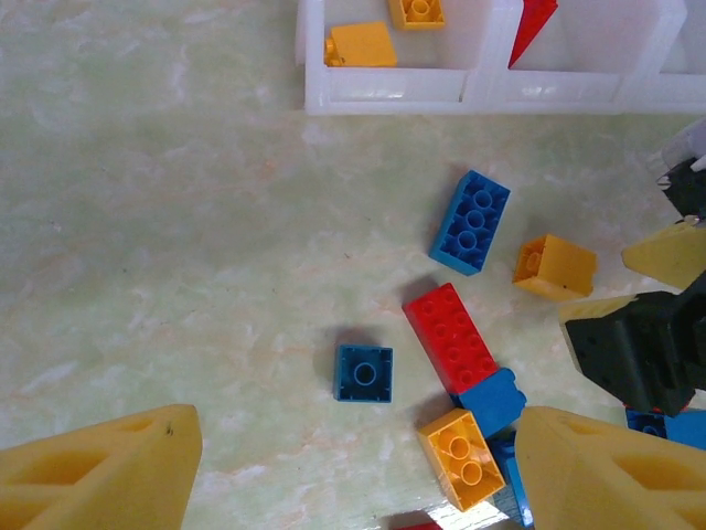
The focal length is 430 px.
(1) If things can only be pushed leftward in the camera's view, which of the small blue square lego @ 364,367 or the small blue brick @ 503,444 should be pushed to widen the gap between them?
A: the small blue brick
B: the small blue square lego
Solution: B
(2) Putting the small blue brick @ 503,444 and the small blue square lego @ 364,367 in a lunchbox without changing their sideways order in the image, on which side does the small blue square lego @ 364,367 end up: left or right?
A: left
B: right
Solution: A
